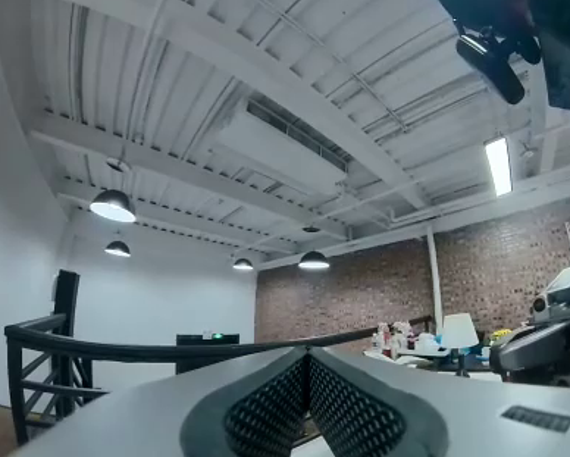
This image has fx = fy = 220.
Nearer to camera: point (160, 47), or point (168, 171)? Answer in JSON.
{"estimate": "point (160, 47)"}
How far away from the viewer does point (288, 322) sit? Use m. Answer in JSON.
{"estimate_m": 5.81}
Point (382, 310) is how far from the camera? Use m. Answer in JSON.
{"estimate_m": 3.92}
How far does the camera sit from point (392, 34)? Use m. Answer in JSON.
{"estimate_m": 1.22}
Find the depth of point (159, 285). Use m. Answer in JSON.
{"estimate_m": 5.20}
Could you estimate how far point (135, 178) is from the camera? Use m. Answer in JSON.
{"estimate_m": 3.30}
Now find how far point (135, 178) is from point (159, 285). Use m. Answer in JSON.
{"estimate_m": 3.02}
